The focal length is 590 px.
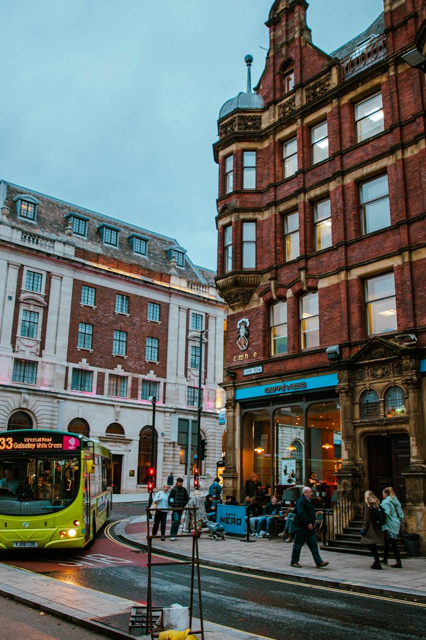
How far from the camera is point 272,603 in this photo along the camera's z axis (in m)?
9.56

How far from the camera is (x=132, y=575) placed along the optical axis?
39.1 ft

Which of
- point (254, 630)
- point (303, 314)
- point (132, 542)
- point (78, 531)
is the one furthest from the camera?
point (303, 314)

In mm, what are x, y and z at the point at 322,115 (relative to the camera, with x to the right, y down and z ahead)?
(4262, -7947, 23064)

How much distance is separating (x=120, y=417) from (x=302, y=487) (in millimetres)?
28066

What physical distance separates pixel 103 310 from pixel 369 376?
104 feet

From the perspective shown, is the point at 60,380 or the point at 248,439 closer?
the point at 248,439

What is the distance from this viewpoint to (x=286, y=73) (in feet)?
84.0

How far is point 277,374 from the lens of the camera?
22.3 metres

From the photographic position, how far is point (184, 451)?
165 ft

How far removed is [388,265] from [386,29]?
866 centimetres

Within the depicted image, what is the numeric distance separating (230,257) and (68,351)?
2314 cm

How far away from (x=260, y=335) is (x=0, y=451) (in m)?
12.1

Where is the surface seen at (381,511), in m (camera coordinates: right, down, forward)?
(3.91, 4.45, 13.66)

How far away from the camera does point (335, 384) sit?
65.5 ft

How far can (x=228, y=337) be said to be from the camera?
25317mm

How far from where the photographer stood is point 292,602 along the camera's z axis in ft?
31.9

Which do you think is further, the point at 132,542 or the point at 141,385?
the point at 141,385

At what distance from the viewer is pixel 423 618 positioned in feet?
29.2

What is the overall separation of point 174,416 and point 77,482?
1425 inches

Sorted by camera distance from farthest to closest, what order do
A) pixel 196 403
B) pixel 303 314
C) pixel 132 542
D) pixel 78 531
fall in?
1. pixel 196 403
2. pixel 303 314
3. pixel 132 542
4. pixel 78 531

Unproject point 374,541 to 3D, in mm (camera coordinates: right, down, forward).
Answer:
(3659, 5007, 13301)

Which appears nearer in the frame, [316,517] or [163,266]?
[316,517]
